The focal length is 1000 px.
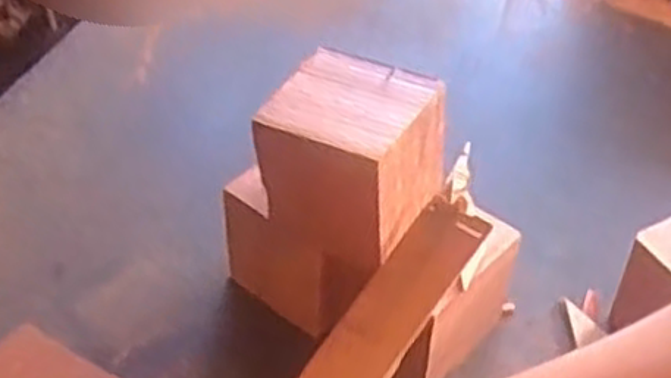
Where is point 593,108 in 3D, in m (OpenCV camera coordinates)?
(0.146, -0.046, 0.562)

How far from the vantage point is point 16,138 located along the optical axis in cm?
51.9

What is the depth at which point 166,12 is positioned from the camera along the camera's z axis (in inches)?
23.67

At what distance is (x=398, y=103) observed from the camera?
14.88 inches

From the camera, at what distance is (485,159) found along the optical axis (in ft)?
1.696

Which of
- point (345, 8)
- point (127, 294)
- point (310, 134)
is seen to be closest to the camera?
point (310, 134)

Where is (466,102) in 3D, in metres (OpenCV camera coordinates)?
(0.073, -0.048, 0.554)

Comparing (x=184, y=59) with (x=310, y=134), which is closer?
(x=310, y=134)

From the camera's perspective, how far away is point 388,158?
14.14 inches

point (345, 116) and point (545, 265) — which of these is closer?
point (345, 116)

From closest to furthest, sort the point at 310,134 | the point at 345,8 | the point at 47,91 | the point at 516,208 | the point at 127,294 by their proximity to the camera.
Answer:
the point at 310,134, the point at 127,294, the point at 516,208, the point at 47,91, the point at 345,8

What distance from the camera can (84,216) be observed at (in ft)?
1.569

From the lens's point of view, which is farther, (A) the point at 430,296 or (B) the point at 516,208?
(B) the point at 516,208

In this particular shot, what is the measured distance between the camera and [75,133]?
20.73 inches

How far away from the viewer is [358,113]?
1.231 feet

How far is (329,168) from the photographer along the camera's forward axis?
0.368 metres

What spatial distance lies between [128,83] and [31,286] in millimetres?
148

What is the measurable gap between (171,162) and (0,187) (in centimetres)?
8.2

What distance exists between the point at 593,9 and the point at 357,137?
322 millimetres

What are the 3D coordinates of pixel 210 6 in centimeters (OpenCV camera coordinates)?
(-7.3, -10.7, 60.2)

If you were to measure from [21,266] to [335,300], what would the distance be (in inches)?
6.03

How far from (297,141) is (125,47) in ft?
0.806

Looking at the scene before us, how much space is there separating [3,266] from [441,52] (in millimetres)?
276
